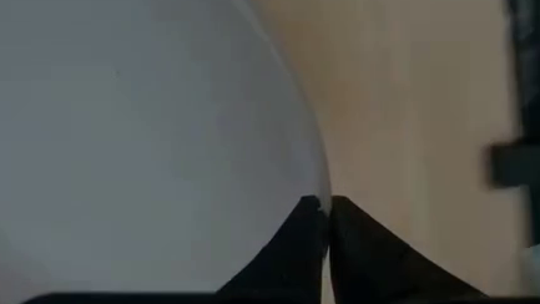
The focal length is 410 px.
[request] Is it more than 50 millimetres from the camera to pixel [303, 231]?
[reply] Yes
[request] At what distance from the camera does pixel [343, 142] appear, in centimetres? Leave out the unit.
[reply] 23.3
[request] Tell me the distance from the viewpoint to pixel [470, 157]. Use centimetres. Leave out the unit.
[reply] 23.8
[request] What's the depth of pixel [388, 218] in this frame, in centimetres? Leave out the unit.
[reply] 24.5
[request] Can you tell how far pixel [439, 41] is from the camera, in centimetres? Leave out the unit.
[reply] 22.2
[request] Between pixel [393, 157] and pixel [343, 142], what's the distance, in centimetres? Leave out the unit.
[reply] 3.2
